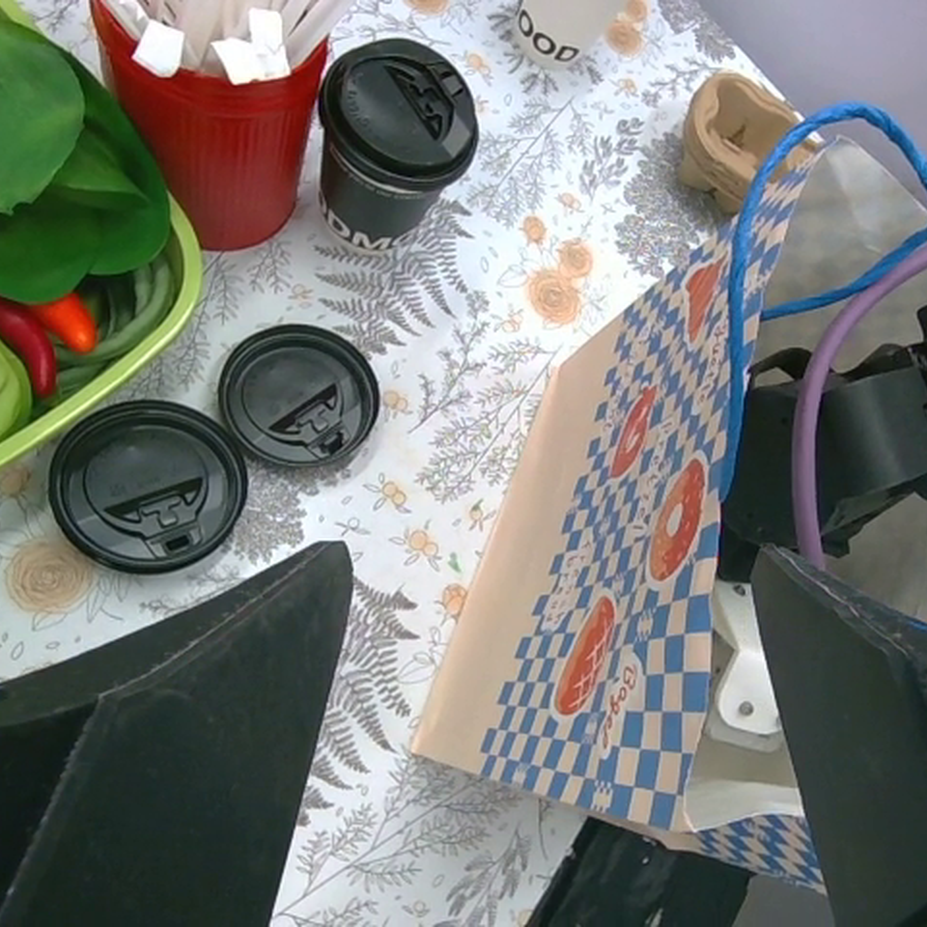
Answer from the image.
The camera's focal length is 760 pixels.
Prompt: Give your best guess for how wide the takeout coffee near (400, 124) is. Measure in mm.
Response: roughly 83 millimeters

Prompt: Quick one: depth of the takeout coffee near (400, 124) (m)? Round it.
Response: roughly 0.41 meters

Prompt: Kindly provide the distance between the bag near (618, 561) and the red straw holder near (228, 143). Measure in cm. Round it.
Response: roughly 29 centimeters

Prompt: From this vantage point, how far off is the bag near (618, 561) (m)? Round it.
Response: roughly 0.30 meters

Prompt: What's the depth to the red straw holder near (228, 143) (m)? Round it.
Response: roughly 0.38 meters

